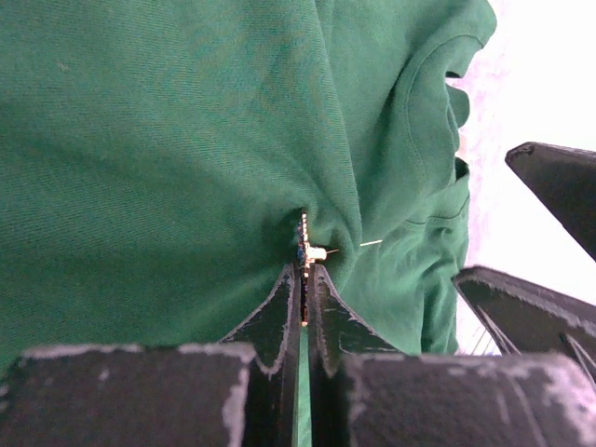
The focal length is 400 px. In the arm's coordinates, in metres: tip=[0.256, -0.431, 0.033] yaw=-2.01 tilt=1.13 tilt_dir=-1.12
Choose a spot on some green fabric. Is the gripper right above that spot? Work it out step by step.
Green fabric: at (135, 128)
Where the gripper would land: (269, 269)
Offset right in the image ≈ -0.056 m
Offset up in the image ≈ 0.048 m
Image right, in the arm's axes = (cos(yaw), sin(yaw)) = (cos(-2.01), sin(-2.01)) = (-0.425, -0.905)
Image up, in the arm's axes = (-sin(yaw), cos(yaw)) = (0.905, -0.425)
Move = offset right × image right + offset up × image up = -0.056 × (-0.425, -0.905) + 0.048 × (0.905, -0.425) = (0.067, 0.030) m
Target = tip + move = (0.256, -0.431) + (0.067, 0.030) = (0.323, -0.401) m
Distance to move = √(0.067² + 0.030²) = 0.073 m
Lined up (within 0.02 m)? 0.073 ≥ 0.02, so no
